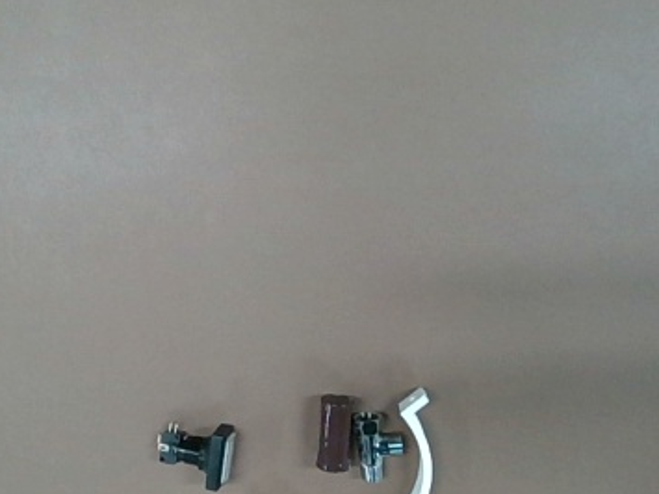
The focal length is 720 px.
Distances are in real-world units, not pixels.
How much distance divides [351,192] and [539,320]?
0.627ft

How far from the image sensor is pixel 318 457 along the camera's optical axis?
1.975 ft

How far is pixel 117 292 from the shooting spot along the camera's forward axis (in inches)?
23.74

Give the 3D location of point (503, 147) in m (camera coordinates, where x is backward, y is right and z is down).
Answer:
(-0.611, 0.140, -0.079)

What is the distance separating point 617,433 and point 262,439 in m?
0.305

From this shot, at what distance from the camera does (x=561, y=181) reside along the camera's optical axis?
0.615m

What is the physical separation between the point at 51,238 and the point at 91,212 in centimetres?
4.3

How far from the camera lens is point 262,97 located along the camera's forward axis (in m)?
0.597

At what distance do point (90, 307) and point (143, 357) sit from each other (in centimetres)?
6.4

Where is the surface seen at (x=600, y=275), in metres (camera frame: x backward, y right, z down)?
(-0.624, 0.223, 0.025)

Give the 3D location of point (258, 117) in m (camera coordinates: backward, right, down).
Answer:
(-0.598, -0.059, -0.105)

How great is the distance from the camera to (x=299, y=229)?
607mm

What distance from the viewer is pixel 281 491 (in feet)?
2.048

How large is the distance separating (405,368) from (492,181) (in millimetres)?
172

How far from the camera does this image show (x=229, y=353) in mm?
613

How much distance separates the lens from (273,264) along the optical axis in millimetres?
608

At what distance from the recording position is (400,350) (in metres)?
0.620

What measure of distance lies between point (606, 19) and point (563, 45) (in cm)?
3.8
